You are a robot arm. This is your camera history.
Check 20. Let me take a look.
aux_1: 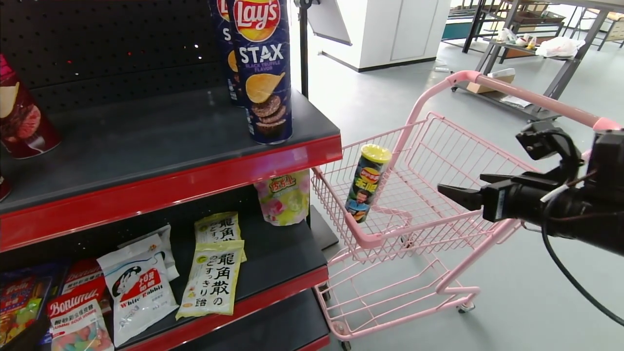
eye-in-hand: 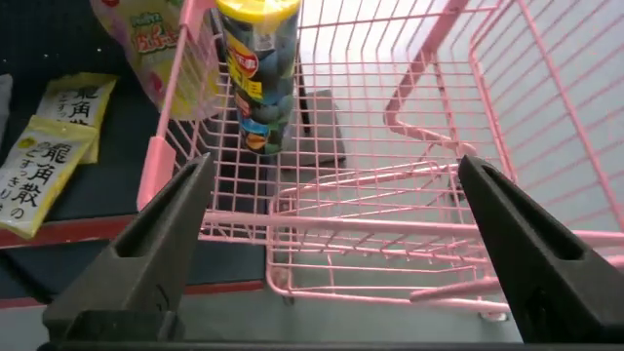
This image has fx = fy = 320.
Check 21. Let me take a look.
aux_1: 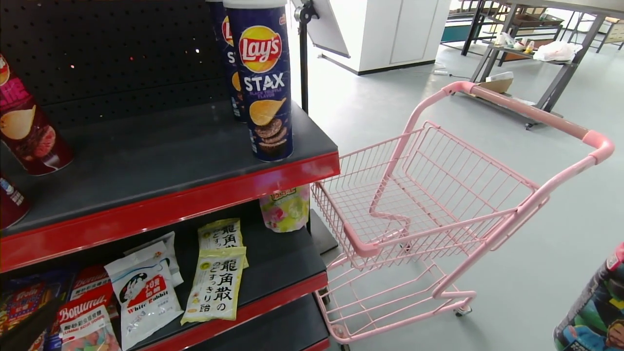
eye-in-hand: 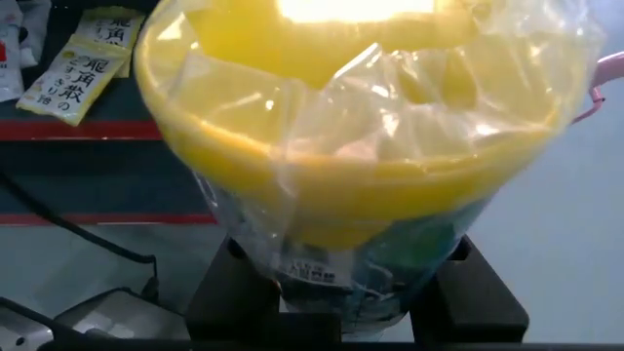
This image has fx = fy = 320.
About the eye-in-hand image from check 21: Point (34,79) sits sixty-three centimetres from the camera.
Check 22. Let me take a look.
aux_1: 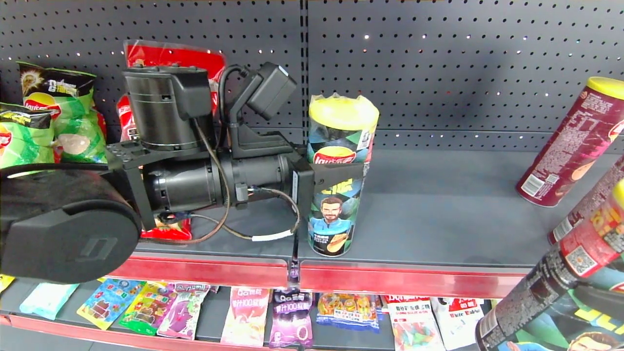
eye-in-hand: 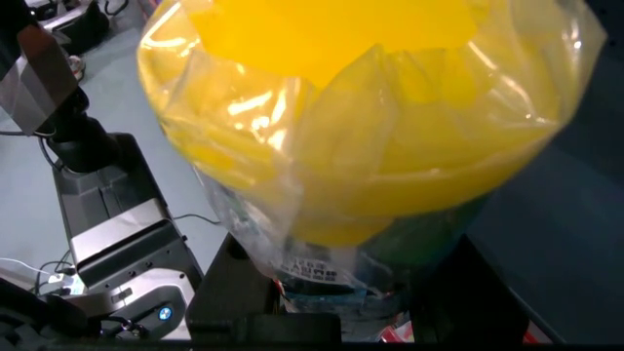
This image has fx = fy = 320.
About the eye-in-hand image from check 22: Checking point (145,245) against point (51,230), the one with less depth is point (145,245).
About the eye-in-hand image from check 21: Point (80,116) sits fifty-nine centimetres from the camera.
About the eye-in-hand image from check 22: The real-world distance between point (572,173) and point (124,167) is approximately sixty-one centimetres.
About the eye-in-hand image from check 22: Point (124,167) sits fifty-five centimetres from the camera.
